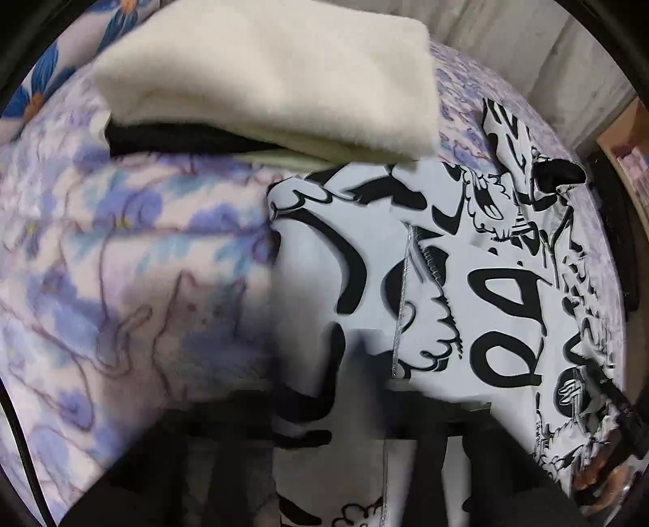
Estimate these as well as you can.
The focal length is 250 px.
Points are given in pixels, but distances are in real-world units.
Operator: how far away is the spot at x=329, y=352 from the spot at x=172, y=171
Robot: 6.1 inches
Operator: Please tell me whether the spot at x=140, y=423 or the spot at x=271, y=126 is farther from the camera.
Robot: the spot at x=271, y=126
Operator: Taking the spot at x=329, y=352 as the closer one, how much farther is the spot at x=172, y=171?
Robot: 1.6 inches
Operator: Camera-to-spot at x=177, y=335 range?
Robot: 4.1 inches
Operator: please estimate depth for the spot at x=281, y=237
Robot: 4.7 inches
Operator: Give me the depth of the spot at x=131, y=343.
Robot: 3.6 inches
